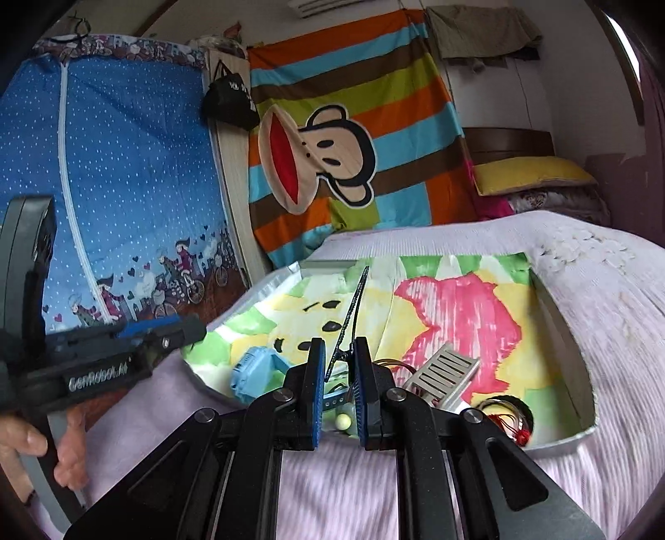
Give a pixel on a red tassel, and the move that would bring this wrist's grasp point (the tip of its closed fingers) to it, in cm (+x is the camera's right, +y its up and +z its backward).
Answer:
(522,437), offset (13.0, -7.3, 1.4)

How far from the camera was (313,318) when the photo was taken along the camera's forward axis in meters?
0.309

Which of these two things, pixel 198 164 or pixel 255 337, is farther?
pixel 198 164

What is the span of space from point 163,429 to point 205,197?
3.444 ft

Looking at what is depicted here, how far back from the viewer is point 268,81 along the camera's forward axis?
124.2cm

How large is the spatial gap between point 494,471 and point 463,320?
0.232 m

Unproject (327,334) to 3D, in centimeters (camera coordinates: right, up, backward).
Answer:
(-0.7, -6.0, -27.6)

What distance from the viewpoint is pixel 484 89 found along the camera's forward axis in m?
1.053

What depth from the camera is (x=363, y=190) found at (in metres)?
1.346

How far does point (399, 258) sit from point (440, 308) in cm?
9.6

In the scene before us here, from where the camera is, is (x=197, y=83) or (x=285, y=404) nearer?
(x=285, y=404)

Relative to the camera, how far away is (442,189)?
1.195 metres

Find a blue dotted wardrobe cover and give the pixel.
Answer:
[125,175]

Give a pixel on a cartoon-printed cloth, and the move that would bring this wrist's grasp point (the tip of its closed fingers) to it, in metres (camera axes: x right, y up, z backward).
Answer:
(457, 308), offset (0.140, 0.005, -0.138)

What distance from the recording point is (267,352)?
0.687 feet

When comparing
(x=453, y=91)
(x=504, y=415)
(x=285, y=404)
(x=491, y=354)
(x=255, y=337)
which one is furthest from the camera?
(x=453, y=91)

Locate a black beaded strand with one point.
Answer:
(353, 308)

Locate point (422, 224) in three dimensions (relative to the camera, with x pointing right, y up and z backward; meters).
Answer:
(0.458, 0.288, -1.253)

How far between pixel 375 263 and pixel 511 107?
1650 millimetres

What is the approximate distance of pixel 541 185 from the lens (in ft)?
2.527

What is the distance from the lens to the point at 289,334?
287 millimetres

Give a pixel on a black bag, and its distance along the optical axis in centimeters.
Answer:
(229, 102), 91.7 centimeters

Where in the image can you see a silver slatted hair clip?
(445, 370)
